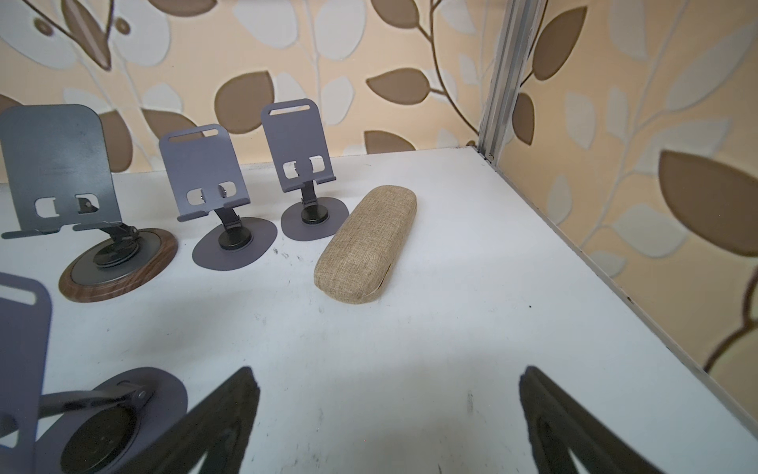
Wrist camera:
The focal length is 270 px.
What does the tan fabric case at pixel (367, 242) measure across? ~6.4 cm
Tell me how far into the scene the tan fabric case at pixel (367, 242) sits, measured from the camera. ~24.5 cm
